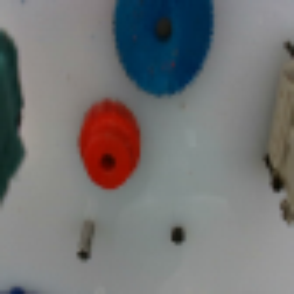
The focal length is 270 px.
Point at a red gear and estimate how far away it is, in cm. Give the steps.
Location: (110, 145)
Edges: (110, 99), (110, 187)
Span in pixels = 187 - 99 = 88 px
Real span ≈ 7.7 cm
Distance from the camera = focal length × real span / span in pixels = 270 × 7.7 / 88 = 23.6 cm
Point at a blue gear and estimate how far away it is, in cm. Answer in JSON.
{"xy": [162, 40], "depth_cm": 19.9}
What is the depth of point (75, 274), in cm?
31.6
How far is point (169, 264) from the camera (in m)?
0.30
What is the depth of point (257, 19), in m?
0.21
